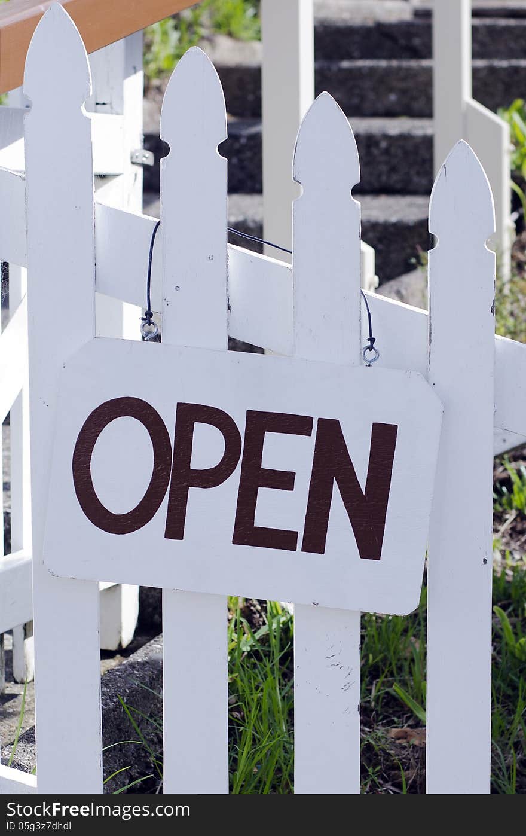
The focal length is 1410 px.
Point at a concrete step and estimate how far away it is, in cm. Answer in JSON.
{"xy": [375, 143], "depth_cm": 324.0}
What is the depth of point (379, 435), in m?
1.432
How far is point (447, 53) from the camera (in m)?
2.839
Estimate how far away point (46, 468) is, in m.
1.529
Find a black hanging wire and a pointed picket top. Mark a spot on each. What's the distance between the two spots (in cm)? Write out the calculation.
Black hanging wire: at (149, 323), depth: about 150.1 cm
Pointed picket top: at (193, 205), depth: about 146.4 cm
Gap in the image plane: about 13.0 cm
Depth gap = 150.1 - 146.4 = 3.7 cm
Distance = sqrt(gap in the image plane^2 + depth gap^2) = sqrt(13.0^2 + 3.7^2) = 13.5 cm
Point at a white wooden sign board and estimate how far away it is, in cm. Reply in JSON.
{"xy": [242, 476], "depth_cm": 146.1}
